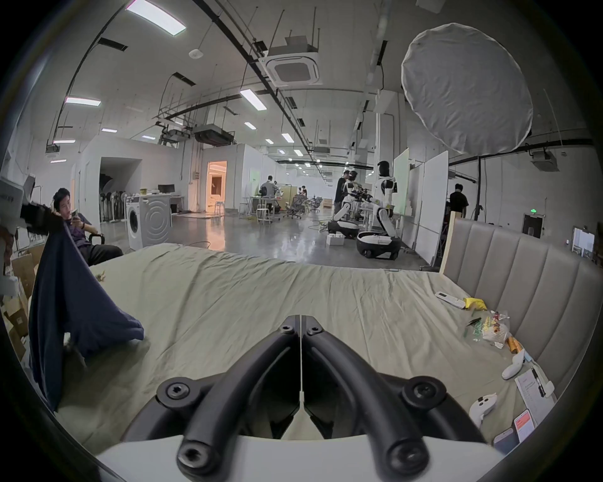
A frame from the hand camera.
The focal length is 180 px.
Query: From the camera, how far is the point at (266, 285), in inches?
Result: 27.1 inches
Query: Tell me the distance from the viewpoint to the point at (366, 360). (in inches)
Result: 13.6 inches
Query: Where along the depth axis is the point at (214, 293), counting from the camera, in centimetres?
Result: 58.0 centimetres
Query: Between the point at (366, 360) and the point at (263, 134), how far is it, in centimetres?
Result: 836.4 centimetres
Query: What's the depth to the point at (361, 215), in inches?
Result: 170.7 inches
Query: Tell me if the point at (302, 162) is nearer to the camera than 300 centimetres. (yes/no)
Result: no
